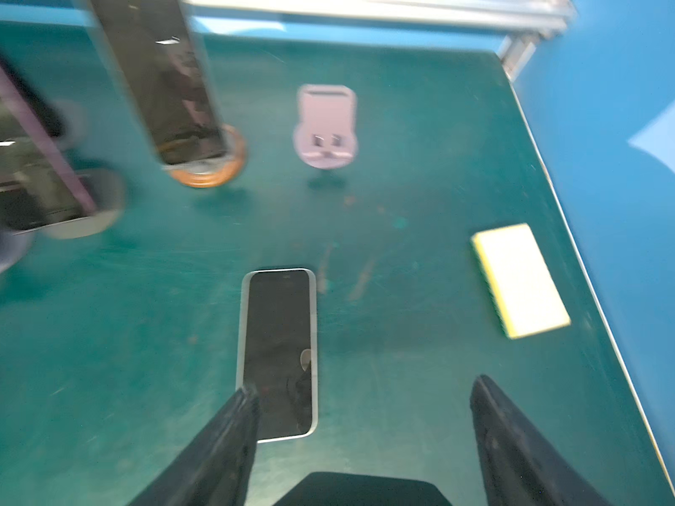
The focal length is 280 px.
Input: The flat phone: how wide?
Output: 7.8cm
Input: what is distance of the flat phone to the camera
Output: 28.4cm
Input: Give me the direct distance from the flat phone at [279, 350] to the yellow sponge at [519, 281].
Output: 27.4cm
